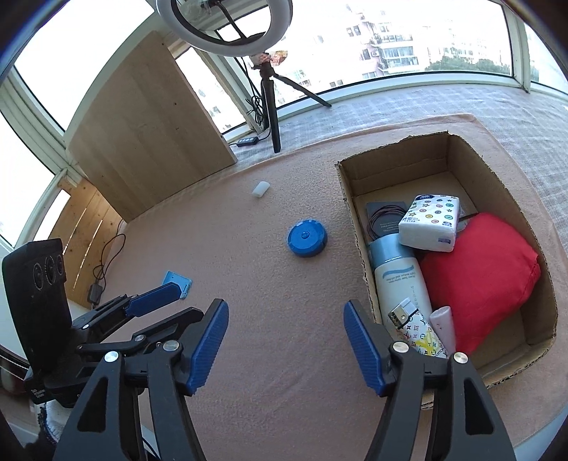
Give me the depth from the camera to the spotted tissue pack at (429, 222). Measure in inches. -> 6
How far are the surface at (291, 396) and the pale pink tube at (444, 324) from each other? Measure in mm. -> 165
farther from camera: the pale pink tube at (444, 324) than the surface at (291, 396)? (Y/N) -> N.
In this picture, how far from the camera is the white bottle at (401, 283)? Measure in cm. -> 17
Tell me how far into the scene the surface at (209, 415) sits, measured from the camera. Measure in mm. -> 210
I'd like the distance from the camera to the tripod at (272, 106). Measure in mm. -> 379
